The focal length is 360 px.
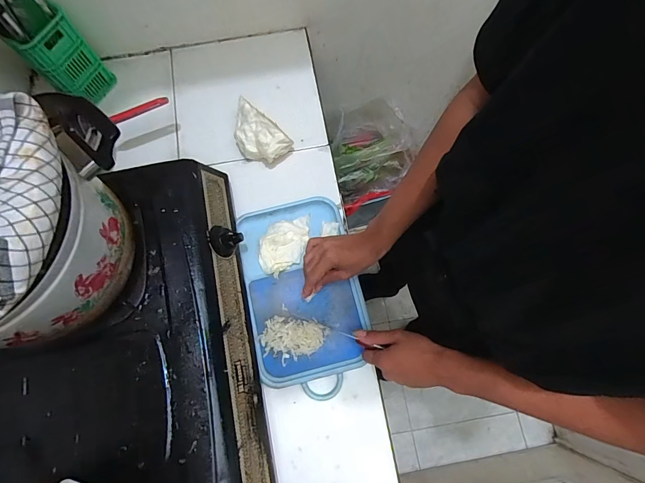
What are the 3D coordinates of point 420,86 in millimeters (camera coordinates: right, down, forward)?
(294, -465, 1070)

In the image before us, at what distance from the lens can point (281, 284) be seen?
61.8 centimetres

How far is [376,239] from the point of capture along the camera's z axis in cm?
54.2

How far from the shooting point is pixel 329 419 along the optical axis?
0.583 m

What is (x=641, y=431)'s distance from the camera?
0.324 metres

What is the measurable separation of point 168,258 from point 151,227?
5.7 centimetres

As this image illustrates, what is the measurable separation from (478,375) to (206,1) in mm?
834

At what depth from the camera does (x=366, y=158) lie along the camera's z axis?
105.7cm

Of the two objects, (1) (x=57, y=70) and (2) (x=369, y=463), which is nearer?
(2) (x=369, y=463)

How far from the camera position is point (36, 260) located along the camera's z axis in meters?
0.311

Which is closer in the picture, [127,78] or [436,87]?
[127,78]

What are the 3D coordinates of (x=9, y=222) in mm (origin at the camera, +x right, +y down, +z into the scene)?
(-262, -16, 298)

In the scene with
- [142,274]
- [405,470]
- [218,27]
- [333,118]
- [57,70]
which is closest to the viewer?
[142,274]

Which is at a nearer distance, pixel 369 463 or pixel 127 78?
pixel 369 463

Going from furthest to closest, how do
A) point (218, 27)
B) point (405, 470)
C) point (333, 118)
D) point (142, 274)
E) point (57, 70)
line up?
1. point (405, 470)
2. point (333, 118)
3. point (218, 27)
4. point (57, 70)
5. point (142, 274)

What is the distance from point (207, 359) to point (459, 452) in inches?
46.72

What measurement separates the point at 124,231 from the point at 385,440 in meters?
0.500

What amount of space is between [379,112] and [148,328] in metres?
0.981

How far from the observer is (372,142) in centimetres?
122.0

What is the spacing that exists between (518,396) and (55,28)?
90.8cm

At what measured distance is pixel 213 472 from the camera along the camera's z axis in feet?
1.504

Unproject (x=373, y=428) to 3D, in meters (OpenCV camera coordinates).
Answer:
(0.082, 0.303, 0.576)

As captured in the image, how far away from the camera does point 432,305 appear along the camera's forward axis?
1.373 m
